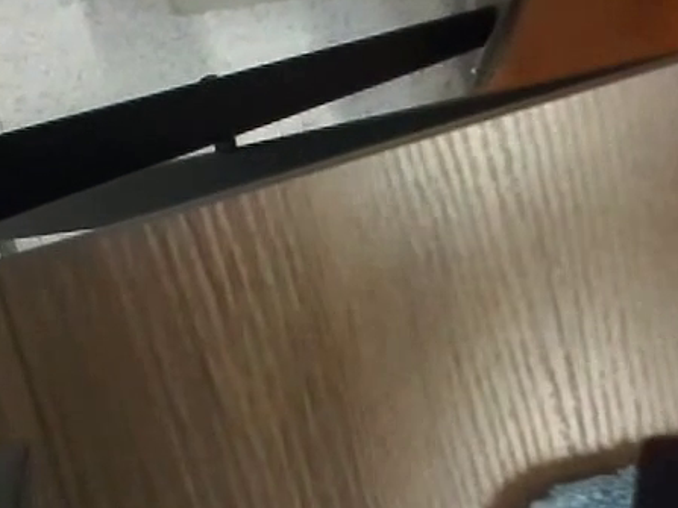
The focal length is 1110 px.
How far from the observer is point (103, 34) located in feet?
3.017

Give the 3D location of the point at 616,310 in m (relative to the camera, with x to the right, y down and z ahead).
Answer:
(0.060, 0.013, 0.258)

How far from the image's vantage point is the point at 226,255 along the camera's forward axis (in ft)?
0.785

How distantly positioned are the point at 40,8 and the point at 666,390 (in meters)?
0.758

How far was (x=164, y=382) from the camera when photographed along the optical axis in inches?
9.42

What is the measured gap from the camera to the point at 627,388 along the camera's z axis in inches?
10.25

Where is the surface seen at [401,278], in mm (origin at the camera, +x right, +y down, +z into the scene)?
(13, 6, 248)

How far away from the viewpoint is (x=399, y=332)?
24.9 centimetres

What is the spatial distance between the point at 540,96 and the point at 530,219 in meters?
0.026

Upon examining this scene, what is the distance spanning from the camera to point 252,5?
3.021 feet

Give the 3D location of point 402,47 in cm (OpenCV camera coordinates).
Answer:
(4.3, -15.0, 85.5)

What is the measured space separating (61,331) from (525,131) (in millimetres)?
108

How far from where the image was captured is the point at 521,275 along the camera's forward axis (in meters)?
0.253

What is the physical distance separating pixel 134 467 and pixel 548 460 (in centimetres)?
9.3

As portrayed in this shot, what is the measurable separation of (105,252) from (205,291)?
23mm

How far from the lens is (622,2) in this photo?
2.790 feet

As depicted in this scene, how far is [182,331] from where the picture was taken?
0.784ft

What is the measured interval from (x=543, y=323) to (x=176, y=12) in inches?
28.18
